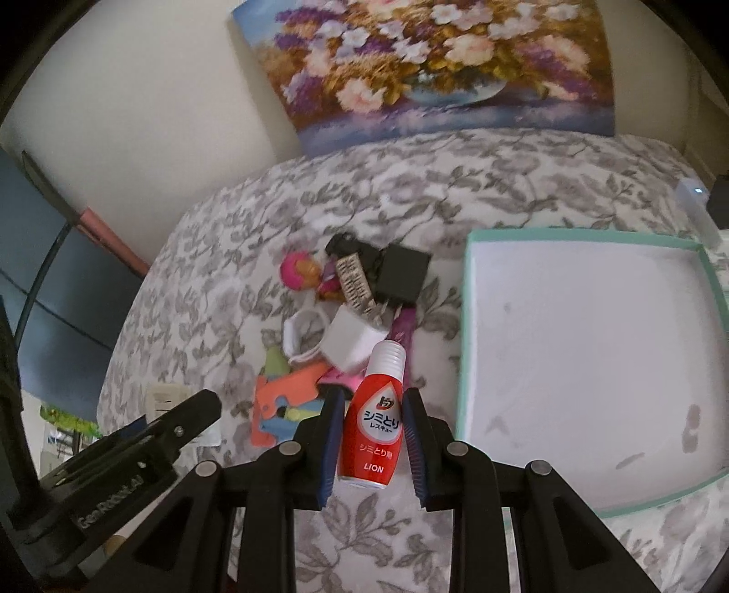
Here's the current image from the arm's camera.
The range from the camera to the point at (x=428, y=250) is 273 millimetres.
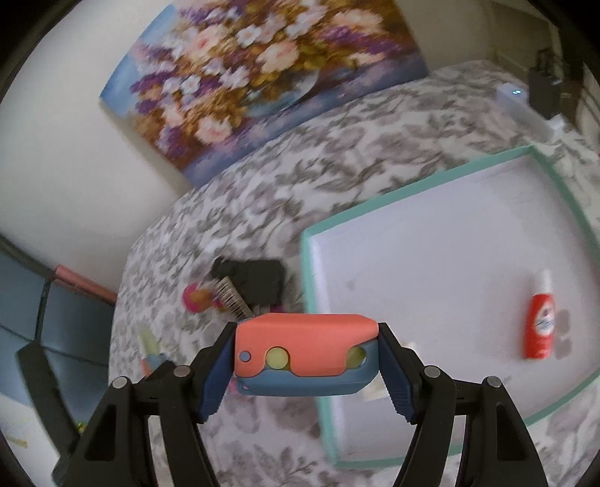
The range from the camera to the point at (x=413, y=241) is 198 millimetres.
